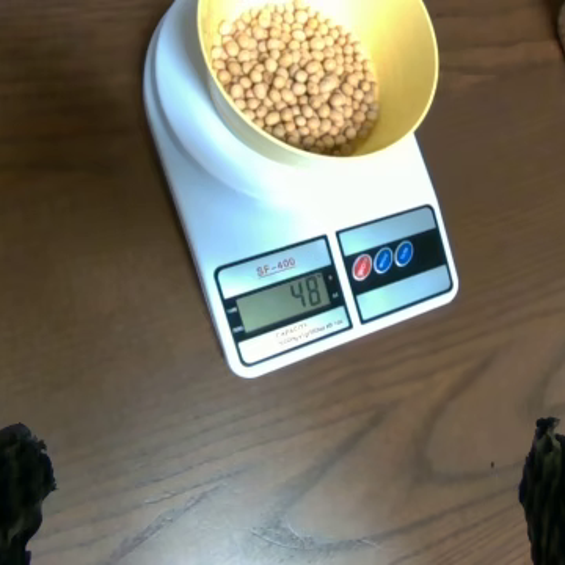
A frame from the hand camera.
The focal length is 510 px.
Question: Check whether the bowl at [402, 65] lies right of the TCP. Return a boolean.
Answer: true

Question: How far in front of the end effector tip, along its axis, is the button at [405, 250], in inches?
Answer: about 8.3 inches

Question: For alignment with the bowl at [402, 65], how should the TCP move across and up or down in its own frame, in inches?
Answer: right by 2.3 inches / up by 2.3 inches

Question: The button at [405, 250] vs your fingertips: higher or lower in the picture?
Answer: higher

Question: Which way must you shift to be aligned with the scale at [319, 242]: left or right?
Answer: right

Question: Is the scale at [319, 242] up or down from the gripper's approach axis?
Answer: down

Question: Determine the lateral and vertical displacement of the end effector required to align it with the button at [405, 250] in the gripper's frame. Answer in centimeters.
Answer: right by 6.9 centimeters / down by 4.4 centimeters

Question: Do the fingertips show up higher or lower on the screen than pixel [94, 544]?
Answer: higher

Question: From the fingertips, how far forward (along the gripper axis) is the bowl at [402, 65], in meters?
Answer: about 0.222 meters

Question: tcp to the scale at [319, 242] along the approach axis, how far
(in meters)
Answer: about 0.195 meters

